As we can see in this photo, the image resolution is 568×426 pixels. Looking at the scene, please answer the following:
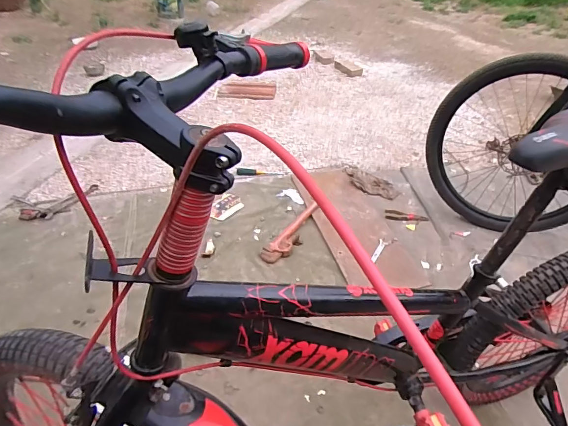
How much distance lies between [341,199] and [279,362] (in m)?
1.136

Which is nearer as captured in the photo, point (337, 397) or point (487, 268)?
point (487, 268)

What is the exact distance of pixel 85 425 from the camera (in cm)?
49.4

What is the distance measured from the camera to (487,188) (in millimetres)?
1540

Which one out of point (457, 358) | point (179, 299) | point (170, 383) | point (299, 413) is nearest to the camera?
point (179, 299)

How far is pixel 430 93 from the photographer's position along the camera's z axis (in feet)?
8.353

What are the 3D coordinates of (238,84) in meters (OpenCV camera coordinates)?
(-0.273, -0.783, 2.432)

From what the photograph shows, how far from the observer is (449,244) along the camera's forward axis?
137.9cm

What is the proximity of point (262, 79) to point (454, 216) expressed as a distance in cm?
165.8

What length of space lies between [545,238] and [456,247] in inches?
16.74

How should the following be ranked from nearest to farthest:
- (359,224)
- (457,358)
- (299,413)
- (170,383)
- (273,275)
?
(170,383) < (457,358) < (299,413) < (273,275) < (359,224)

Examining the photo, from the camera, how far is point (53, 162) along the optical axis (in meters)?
1.671

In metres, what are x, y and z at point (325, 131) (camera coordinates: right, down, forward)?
(0.222, -0.431, 2.066)

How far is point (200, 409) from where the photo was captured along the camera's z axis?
457 mm

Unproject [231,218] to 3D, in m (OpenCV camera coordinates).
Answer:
(-0.188, 0.019, 1.473)

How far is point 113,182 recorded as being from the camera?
1.643m

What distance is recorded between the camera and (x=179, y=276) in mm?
359

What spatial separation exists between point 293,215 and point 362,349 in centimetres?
95.3

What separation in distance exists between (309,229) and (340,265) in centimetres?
20.2

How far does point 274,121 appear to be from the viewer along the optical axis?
2158 mm

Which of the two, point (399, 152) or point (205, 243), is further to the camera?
point (399, 152)

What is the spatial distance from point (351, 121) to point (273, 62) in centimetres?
178.6

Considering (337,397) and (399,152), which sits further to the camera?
(399,152)
